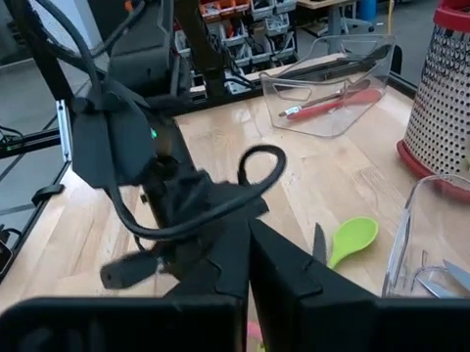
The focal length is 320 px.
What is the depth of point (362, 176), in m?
0.46
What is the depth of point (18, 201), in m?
2.35
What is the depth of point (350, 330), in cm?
4.0
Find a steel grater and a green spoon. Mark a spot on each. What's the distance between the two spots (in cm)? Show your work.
Steel grater: pixel (466, 117), depth ≈ 34.0 cm
Green spoon: pixel (355, 235), depth ≈ 36.1 cm
Offset in the image plane ≈ 17.1 cm
Depth offset = 36.1 - 34.0 = 2.1 cm
Total distance = √(offset in the image plane² + depth offset²) = √(17.1² + 2.1²) = 17.2 cm
